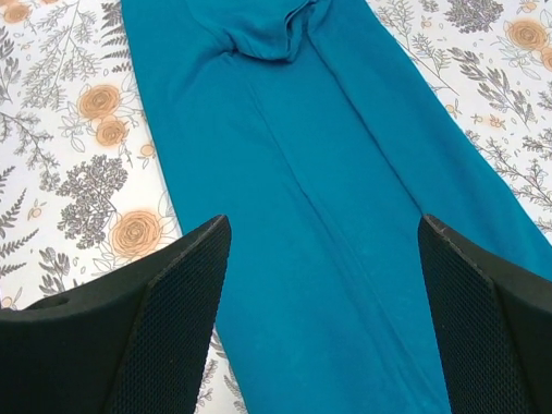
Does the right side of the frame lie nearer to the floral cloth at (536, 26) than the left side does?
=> yes
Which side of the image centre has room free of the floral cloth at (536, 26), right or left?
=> left
